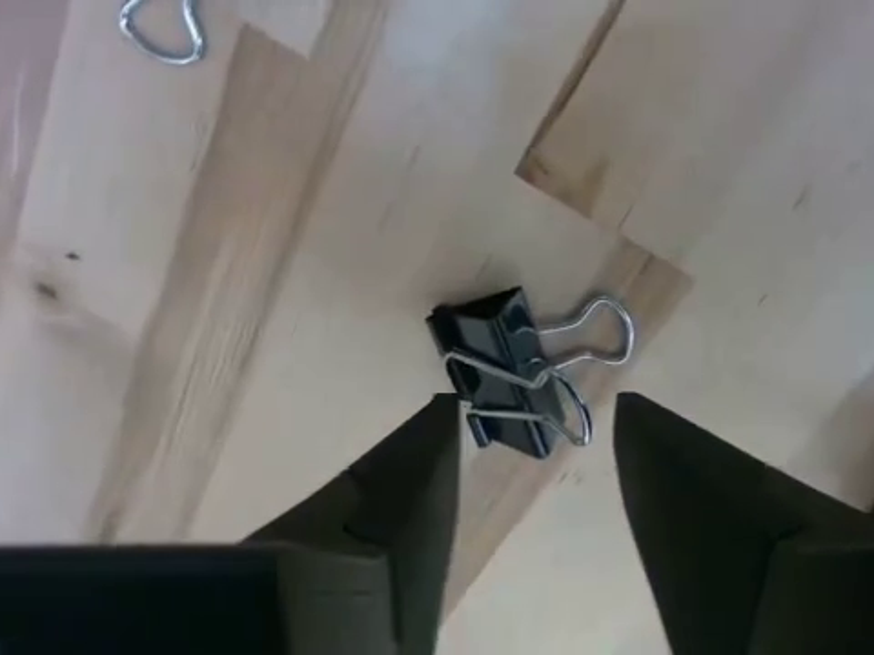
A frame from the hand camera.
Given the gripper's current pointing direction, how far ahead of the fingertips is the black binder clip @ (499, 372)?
25 millimeters.
